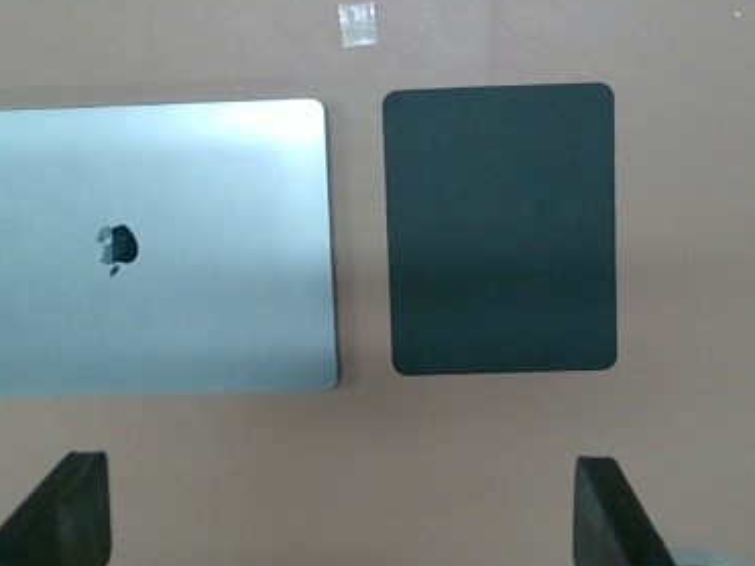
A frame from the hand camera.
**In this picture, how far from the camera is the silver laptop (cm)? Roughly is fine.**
57

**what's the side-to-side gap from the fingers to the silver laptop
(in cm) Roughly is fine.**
19 to the left

